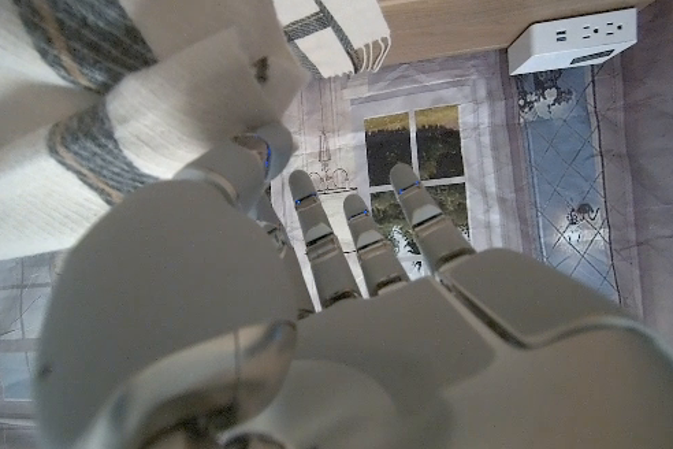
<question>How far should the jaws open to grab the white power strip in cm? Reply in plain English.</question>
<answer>Around 7.3 cm, I'd say.</answer>
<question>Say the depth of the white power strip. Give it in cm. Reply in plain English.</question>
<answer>About 45.2 cm from the camera.</answer>
